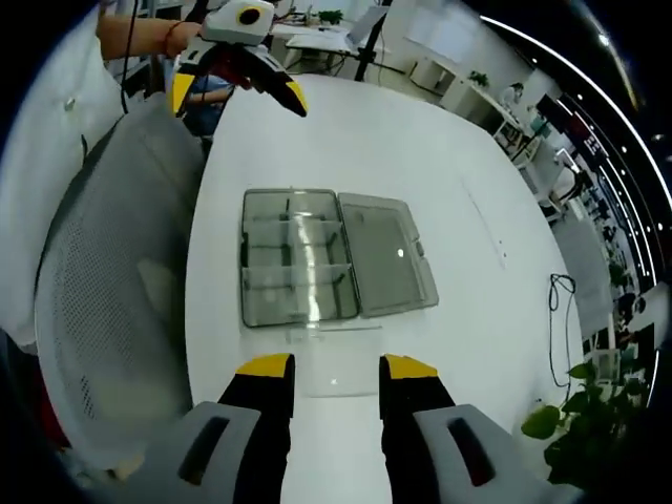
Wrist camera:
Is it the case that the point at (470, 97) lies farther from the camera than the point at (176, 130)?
yep
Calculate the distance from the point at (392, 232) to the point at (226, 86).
102.2 centimetres
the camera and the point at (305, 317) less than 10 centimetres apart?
nope
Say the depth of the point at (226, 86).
69.6 centimetres
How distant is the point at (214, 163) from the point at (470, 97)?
395.9 centimetres
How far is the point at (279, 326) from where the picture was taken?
19.8 centimetres
